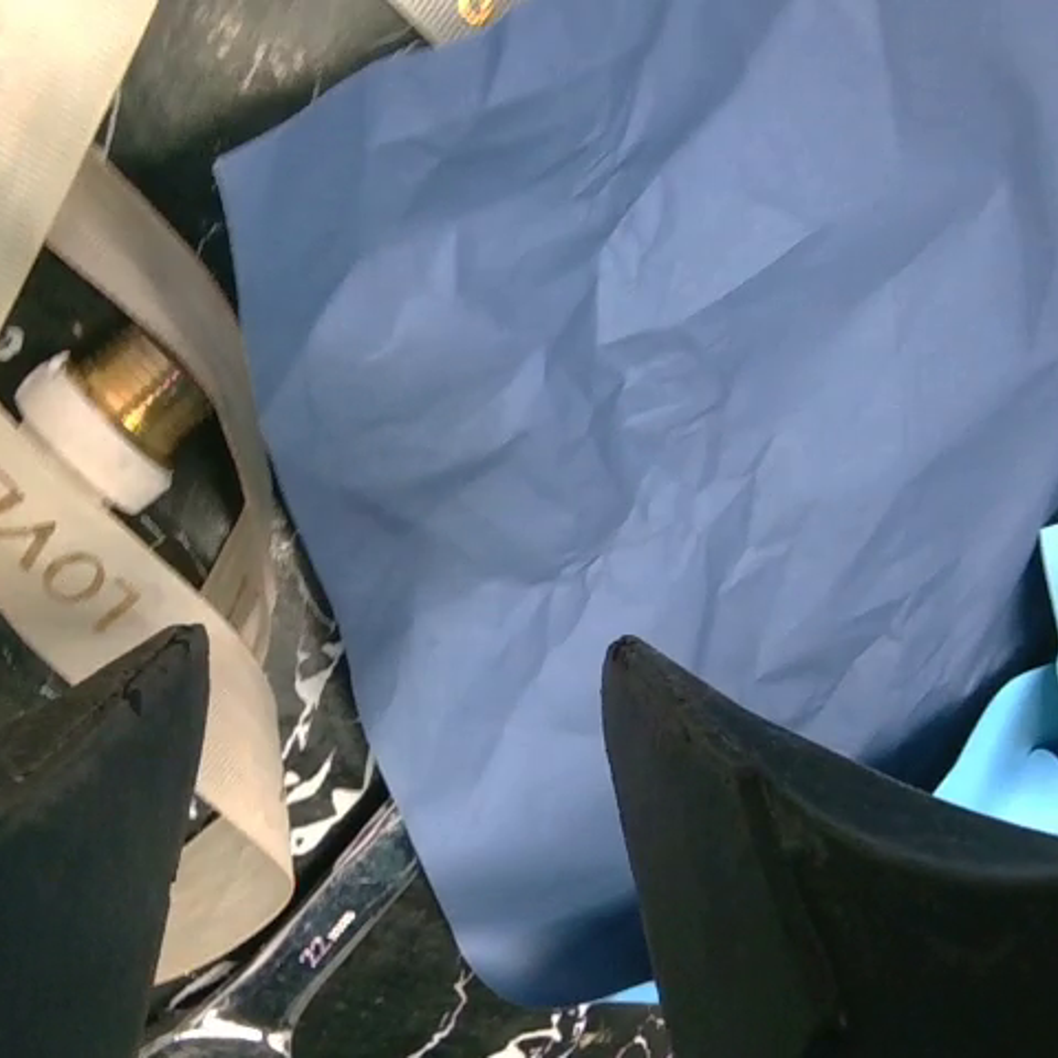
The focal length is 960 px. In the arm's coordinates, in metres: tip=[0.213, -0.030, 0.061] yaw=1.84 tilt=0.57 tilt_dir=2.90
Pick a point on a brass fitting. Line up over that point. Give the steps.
Brass fitting: pixel (137, 384)
Spot straight below the gripper: (346, 566)
Error right in the picture ≈ -0.035 m
Error up in the picture ≈ 0.039 m
Picture right, in the arm's axes = (cos(yaw), sin(yaw)) = (cos(1.84), sin(1.84)) = (-0.266, 0.964)
Picture up, in the arm's axes = (-sin(yaw), cos(yaw)) = (-0.964, -0.266)
Move = error right × picture right + error up × picture up = -0.035 × (-0.266, 0.964) + 0.039 × (-0.964, -0.266) = (-0.028, -0.044) m
Goal = tip + move = (0.213, -0.030) + (-0.028, -0.044) = (0.185, -0.074) m
Distance to move = √((-0.028)² + (-0.044)²) = 0.052 m
Lined up already (within 0.02 m)? 0.052 ≥ 0.02, so no
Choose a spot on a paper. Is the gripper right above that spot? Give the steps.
Paper: pixel (759, 292)
Spot straight below the gripper: (346, 566)
Error right in the picture ≈ 0.087 m
Error up in the picture ≈ 0.048 m
Picture right, in the arm's axes = (cos(yaw), sin(yaw)) = (cos(1.84), sin(1.84)) = (-0.266, 0.964)
Picture up, in the arm's axes = (-sin(yaw), cos(yaw)) = (-0.964, -0.266)
Move = error right × picture right + error up × picture up = 0.087 × (-0.266, 0.964) + 0.048 × (-0.964, -0.266) = (-0.069, 0.071) m
Goal = tip + move = (0.213, -0.030) + (-0.069, 0.071) = (0.144, 0.041) m
Distance to move = √((-0.069)² + 0.071²) = 0.099 m
Lined up (within 0.02 m)? 0.099 ≥ 0.02, so no
